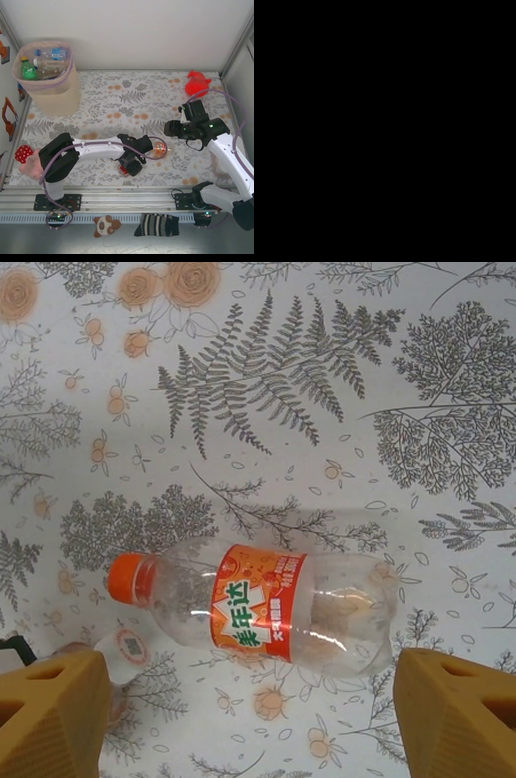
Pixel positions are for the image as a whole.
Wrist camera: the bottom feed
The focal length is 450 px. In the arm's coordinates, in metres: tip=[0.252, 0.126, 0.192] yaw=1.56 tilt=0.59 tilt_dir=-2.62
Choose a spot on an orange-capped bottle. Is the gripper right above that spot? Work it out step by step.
Orange-capped bottle: at (260, 601)
Spot straight below the gripper: (348, 579)
Offset right in the image: about -0.037 m
Offset up in the image: about -0.006 m
Image right, in the arm's axes = (cos(yaw), sin(yaw)) = (cos(1.56), sin(1.56)) = (0.011, 1.000)
Image up, in the arm's axes = (-sin(yaw), cos(yaw)) = (-1.000, 0.011)
Move = offset right * image right + offset up * image up = -0.037 * (0.011, 1.000) + (-0.006) * (-1.000, 0.011) = (0.006, -0.037) m
Target = tip + move = (0.252, 0.126) + (0.006, -0.037) = (0.258, 0.089) m
Length of the move = sqrt(0.006^2 + (-0.037)^2) = 0.037 m
Lined up (within 0.02 m)? 0.037 >= 0.02, so no
